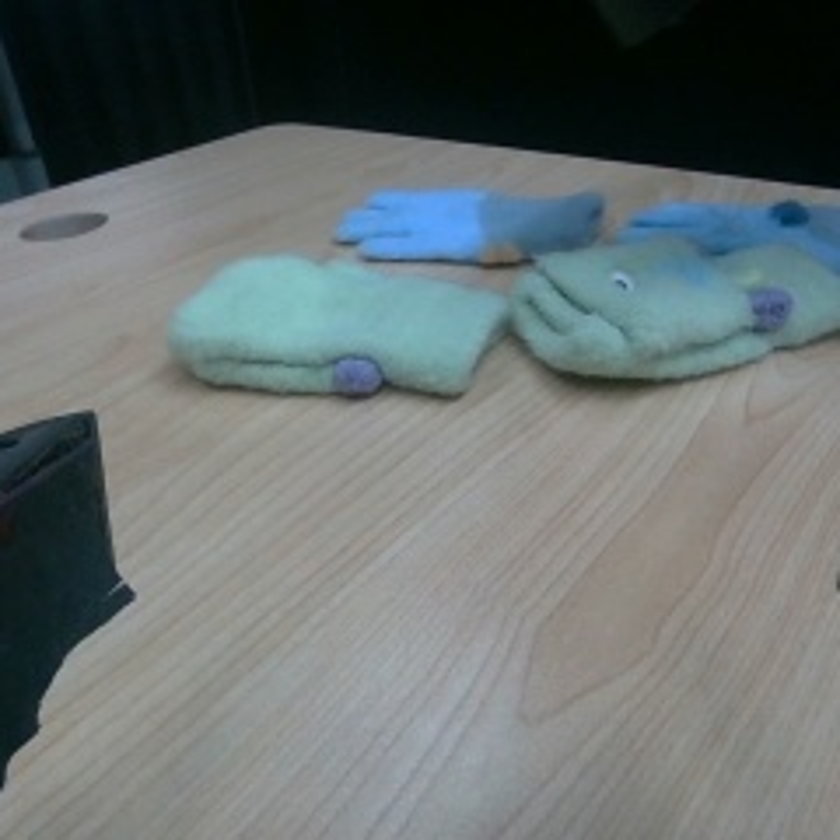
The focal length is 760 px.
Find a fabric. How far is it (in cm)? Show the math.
Position in the image: (295, 323)
Edge pixels: (173, 318), (498, 333)
Span in the image = √((498 − 173)² + (333 − 318)²) = 325 px
Actual span ≈ 11.3 cm
Depth = focal length × actual span / span in the image = 760 × 11.3 / 325 = 26.4 cm
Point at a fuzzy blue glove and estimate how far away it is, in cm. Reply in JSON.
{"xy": [453, 225], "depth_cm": 36.6}
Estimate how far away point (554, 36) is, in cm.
60.8
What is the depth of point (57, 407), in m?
0.264
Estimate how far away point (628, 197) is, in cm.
41.4
